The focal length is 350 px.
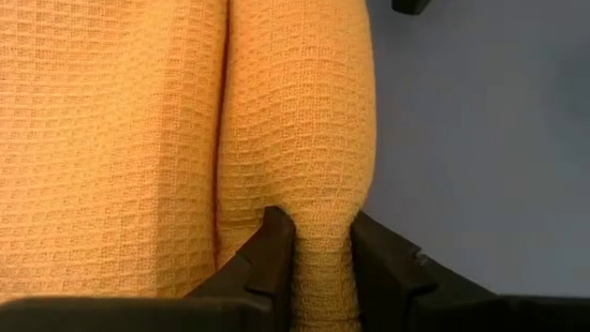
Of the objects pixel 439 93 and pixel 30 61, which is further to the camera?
pixel 439 93

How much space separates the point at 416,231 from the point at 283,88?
0.072 m

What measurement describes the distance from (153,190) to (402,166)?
8.5 cm

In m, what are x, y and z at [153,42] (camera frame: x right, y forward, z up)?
(-0.042, 0.102, 0.037)

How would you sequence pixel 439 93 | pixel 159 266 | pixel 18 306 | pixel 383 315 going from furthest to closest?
pixel 439 93, pixel 159 266, pixel 383 315, pixel 18 306

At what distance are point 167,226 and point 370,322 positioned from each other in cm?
5.8

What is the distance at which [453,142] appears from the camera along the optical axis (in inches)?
5.31

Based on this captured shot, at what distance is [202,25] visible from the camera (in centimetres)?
10.3

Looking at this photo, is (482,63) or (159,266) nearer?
(159,266)

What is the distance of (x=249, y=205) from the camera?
9.8cm

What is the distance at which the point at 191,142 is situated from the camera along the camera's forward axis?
0.327 ft

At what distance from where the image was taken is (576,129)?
152 millimetres

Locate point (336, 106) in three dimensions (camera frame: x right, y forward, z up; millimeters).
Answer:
(11, 91, 16)

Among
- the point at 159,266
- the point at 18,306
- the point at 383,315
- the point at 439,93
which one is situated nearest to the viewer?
the point at 18,306

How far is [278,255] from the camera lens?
0.074 metres

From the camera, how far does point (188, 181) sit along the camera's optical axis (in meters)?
0.099

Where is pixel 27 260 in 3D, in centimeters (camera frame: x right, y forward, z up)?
(-7.1, 8.9, -2.5)

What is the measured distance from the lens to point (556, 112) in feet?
0.493

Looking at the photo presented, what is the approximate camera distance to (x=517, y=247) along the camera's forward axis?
136 millimetres

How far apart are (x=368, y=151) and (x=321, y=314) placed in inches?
1.71

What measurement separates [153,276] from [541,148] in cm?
15.5

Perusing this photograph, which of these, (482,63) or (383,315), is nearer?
(383,315)
